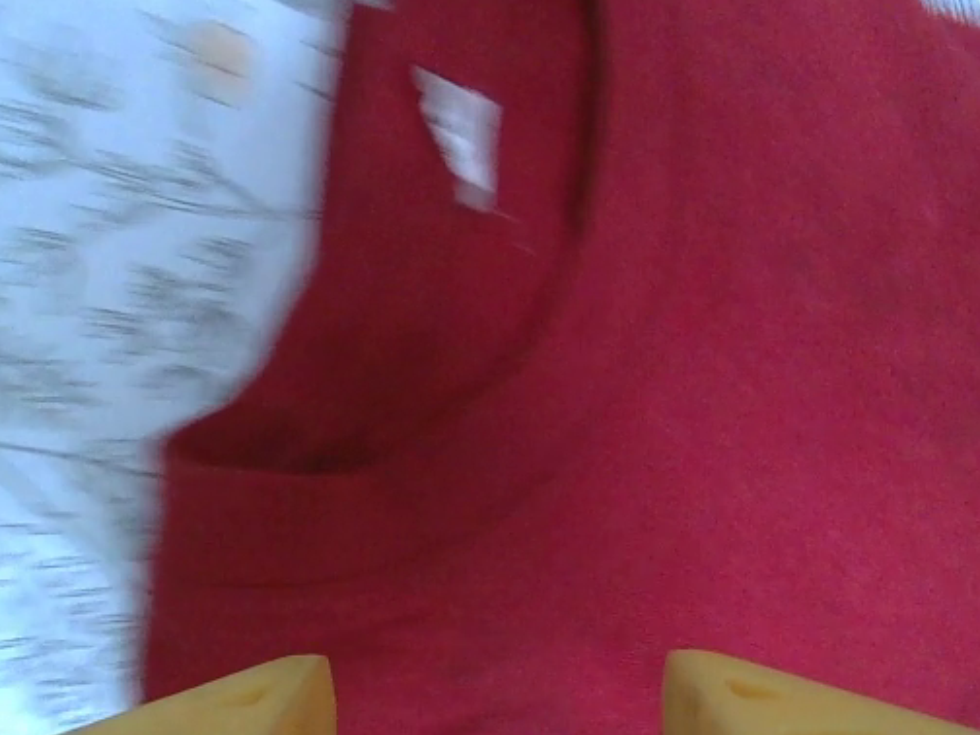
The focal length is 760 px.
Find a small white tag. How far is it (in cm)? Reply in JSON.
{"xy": [463, 117], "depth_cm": 17.7}
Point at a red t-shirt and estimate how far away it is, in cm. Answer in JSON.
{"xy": [747, 389], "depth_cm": 18.7}
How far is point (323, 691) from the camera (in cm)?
9.0
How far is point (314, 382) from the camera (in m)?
0.17
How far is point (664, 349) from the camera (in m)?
0.18
